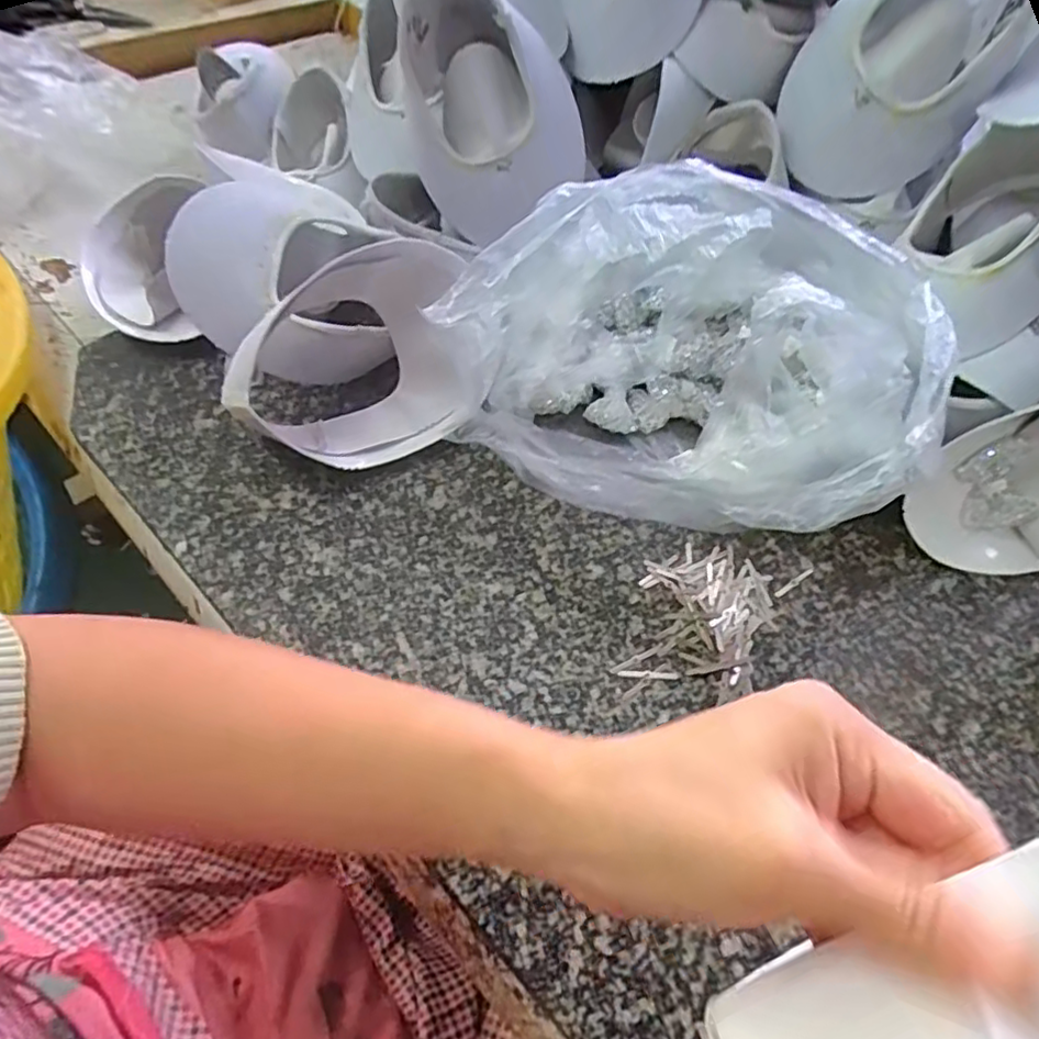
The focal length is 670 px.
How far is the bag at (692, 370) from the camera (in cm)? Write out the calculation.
Opposite edges: (429, 320), (951, 320)
Real size ~ 28.8 cm
Size in the image = 951 - 429 = 522 px
Depth = focal length * real size / size in the image = 670 * 28.8 / 522 = 37.0 cm
